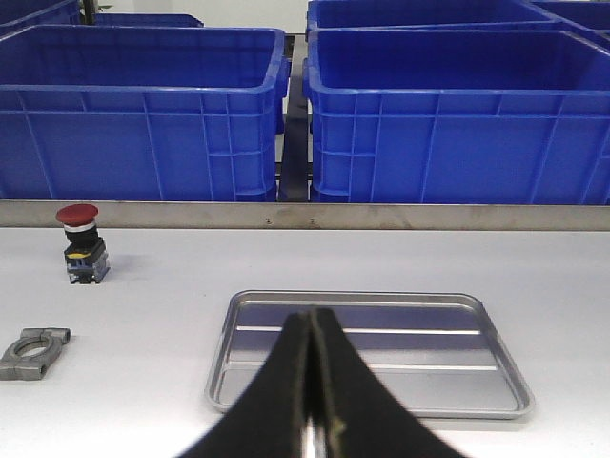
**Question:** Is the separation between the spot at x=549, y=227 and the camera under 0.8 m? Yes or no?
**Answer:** Yes

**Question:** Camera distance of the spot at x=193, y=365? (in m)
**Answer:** Approximately 0.382 m

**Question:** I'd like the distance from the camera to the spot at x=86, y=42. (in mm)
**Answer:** Approximately 792 mm

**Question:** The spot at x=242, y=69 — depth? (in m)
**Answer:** Approximately 0.811 m

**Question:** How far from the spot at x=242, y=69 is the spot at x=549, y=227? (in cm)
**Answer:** Approximately 53.8 cm

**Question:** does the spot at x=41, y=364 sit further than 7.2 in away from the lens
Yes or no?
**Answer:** Yes

